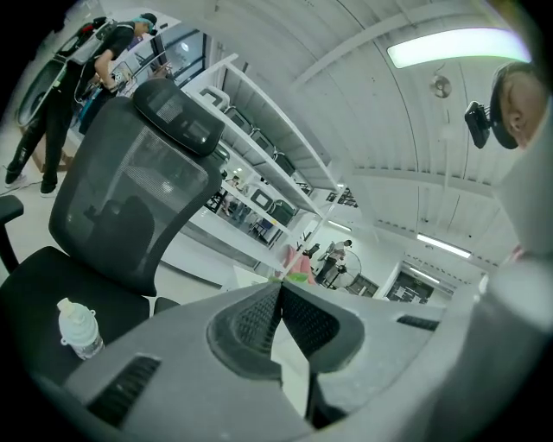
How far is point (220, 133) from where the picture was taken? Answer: 0.36 metres
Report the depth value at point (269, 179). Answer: 1.68 metres
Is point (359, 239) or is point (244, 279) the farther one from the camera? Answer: Point (359, 239)
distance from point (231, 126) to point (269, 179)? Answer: 0.87 metres
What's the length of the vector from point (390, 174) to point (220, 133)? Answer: 2.46 metres
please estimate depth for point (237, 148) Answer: 1.32 metres
